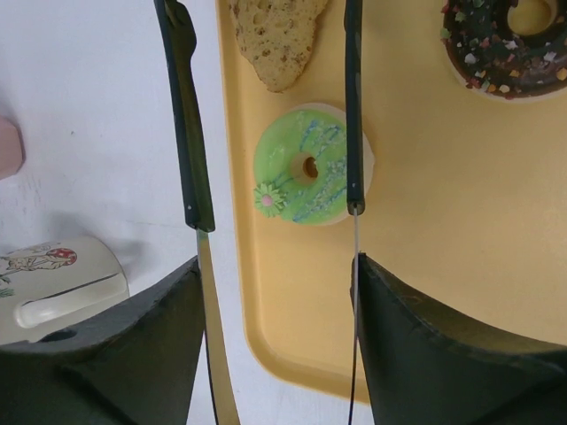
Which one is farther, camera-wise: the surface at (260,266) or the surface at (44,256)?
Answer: surface at (44,256)
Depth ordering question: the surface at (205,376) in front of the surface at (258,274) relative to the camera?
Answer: No
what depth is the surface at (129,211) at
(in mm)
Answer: 329
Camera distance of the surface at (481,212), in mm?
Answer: 195
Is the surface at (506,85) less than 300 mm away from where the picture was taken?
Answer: Yes
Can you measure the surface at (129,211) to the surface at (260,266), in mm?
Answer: 136
